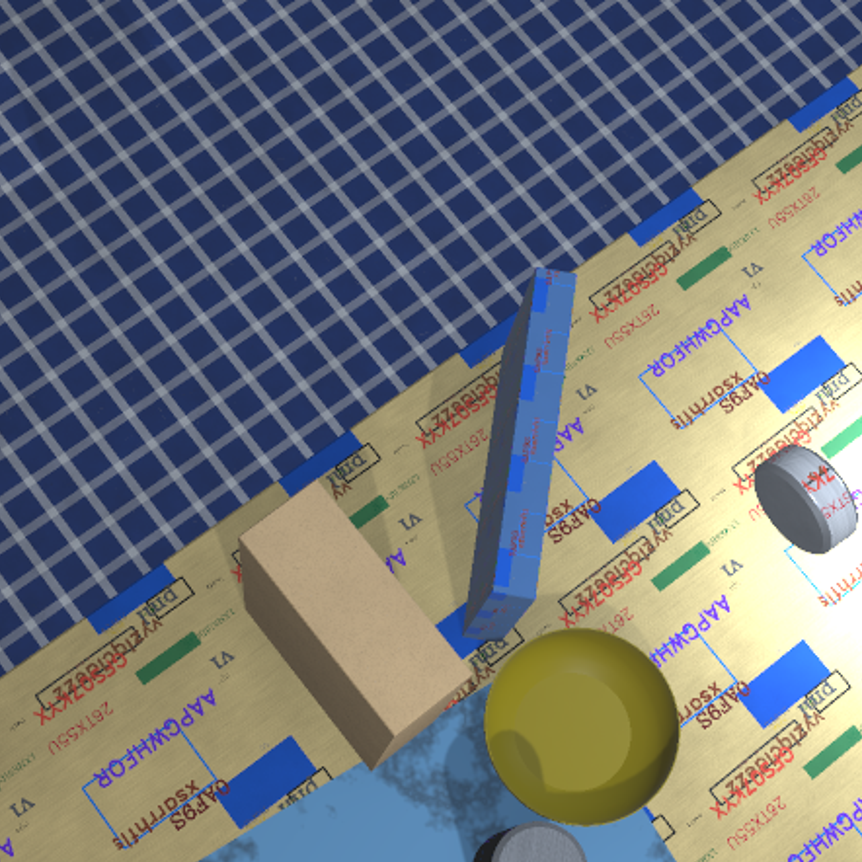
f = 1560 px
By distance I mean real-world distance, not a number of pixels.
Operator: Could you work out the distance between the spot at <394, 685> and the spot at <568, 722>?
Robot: 11.0 inches.
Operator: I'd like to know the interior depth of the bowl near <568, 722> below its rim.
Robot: 1.6 inches.
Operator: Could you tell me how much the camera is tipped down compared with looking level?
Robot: 72°.
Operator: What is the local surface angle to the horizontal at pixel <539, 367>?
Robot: 0°.
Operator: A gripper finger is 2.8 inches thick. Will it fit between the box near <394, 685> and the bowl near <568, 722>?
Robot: No.
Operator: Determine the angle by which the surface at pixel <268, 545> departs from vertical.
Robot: 90°.
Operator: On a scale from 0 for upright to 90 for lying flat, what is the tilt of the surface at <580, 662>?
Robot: 56°.
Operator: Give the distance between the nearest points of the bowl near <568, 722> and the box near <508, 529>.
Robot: 0.5 inches.
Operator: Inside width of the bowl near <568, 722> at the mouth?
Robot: 5.7 inches.
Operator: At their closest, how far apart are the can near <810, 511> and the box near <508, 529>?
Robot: 7.0 inches.
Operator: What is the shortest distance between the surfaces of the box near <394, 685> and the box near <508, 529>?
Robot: 2.3 inches.
